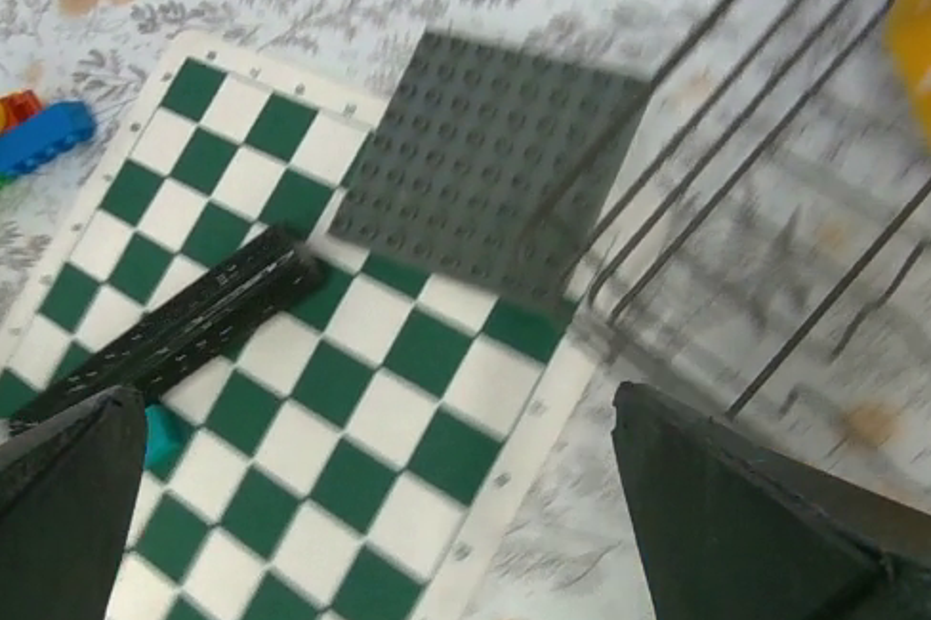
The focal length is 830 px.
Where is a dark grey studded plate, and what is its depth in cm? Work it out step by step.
Position in the image: (500, 111)
Edge pixels: (449, 273), (525, 53)
Apparent size = √((525 − 449)² + (273 − 53)²) = 233 px
Actual size ≈ 12.2 cm
Distance from the camera = focal length × actual size ÷ apparent size = 830 × 12.2 ÷ 233 = 43.5 cm
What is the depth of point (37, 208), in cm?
53.4
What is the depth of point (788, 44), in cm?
38.3
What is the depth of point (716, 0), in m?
0.403
